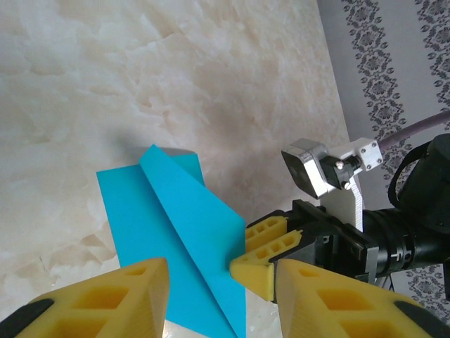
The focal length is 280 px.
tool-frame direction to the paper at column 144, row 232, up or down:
Down.
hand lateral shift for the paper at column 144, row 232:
5.8 cm left.
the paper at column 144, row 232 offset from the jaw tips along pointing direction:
9.6 cm.
